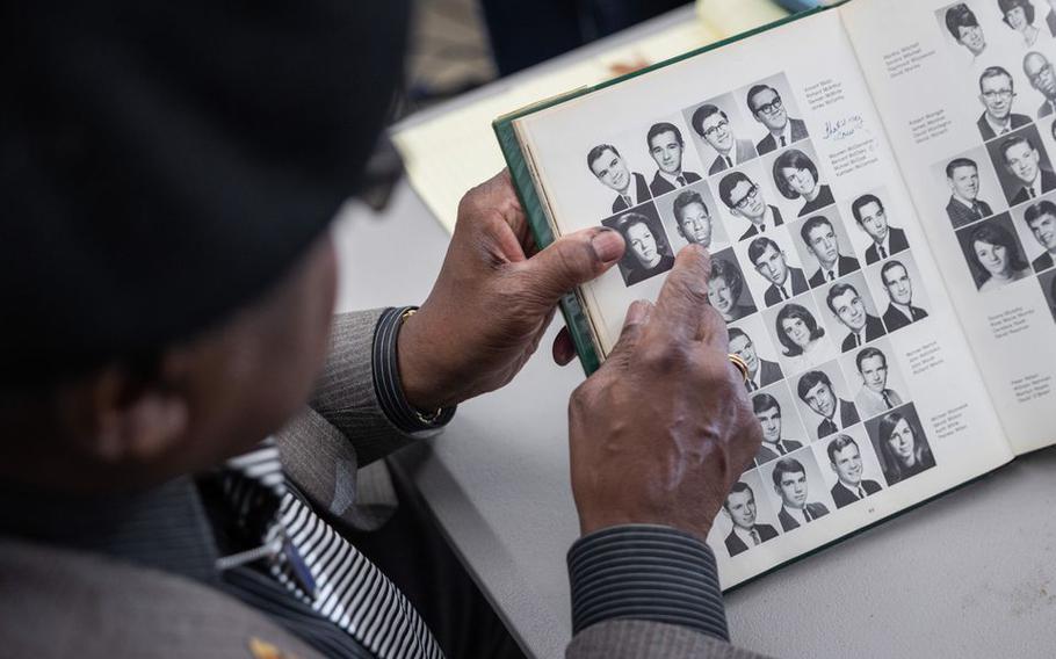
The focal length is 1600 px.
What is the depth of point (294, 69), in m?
0.62
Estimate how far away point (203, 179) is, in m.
0.60
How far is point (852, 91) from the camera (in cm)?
88.2
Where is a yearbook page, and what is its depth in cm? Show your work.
Pixel: (785, 276)
Edges: (668, 67), (905, 504)
Apparent size = √((905 - 668)² + (504 - 67)²) = 497 px
Actual size ≈ 27.0 cm
Depth = focal length × actual size / apparent size = 1600 × 27.0 / 497 = 86.9 cm
